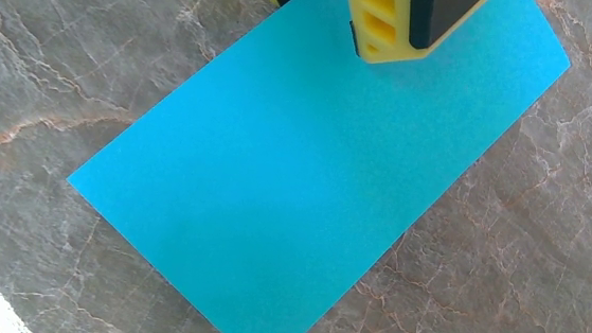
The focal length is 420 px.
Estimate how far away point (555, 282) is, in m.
0.213
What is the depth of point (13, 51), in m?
0.127
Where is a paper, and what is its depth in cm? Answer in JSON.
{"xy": [270, 179], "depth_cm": 13.7}
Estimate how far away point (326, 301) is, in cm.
14.8
